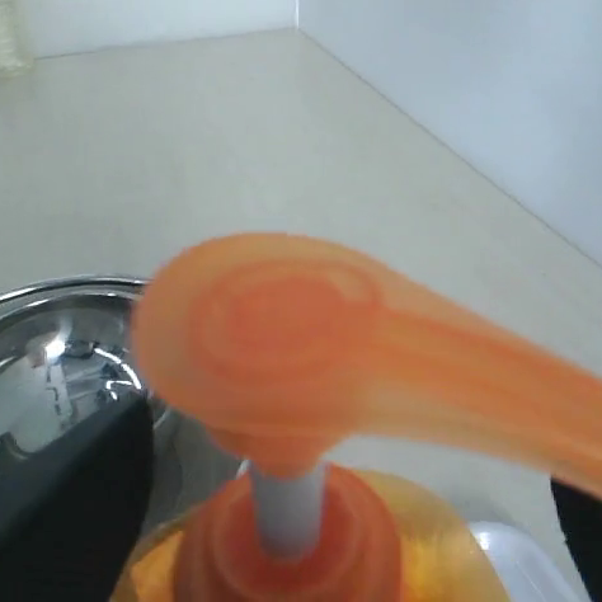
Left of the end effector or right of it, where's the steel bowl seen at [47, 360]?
left
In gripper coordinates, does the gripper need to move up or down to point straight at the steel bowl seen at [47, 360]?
down
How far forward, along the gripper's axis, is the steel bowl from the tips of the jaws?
approximately 22.3 centimeters
